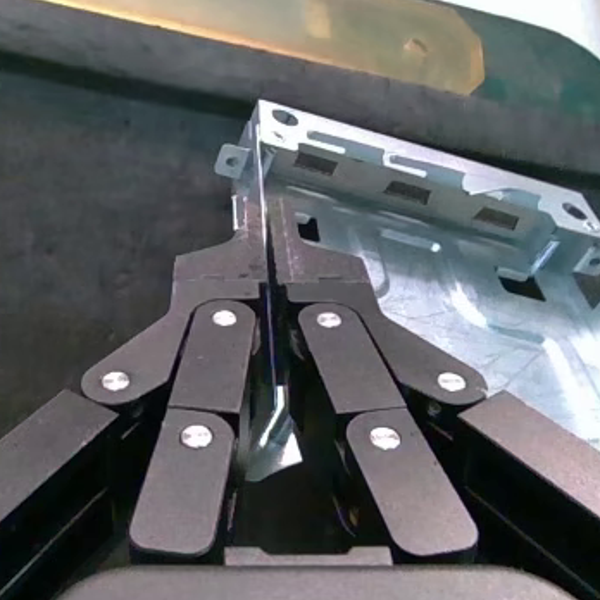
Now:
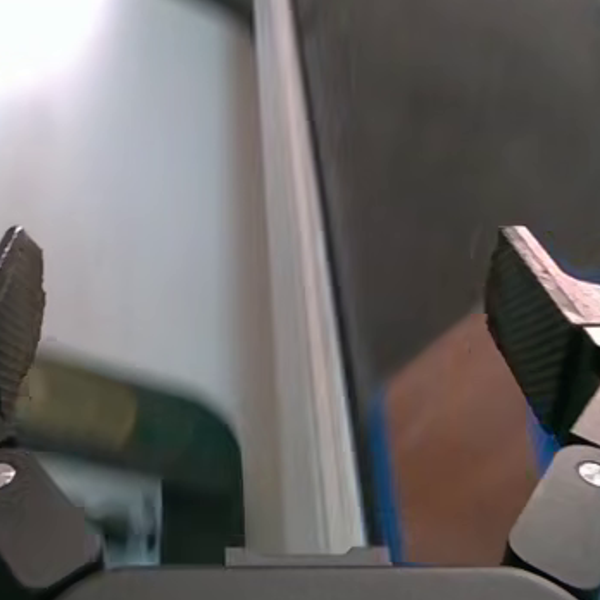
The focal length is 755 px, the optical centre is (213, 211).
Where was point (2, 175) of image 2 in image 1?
out of view
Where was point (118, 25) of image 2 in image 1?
out of view
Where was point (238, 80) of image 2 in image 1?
out of view
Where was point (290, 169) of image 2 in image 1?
out of view
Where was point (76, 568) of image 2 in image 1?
on the gripper
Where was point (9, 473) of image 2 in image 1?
on the gripper
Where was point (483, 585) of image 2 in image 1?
on the gripper
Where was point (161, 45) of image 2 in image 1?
out of view
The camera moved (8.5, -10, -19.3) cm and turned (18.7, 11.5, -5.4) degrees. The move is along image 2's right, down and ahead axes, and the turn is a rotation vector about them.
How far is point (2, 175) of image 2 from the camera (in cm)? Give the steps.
Match in image 1: out of view, so can't triangulate
Depth ≈ 57.3 cm
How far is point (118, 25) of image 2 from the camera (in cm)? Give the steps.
Match in image 1: out of view, so can't triangulate
Depth ≈ 77.3 cm
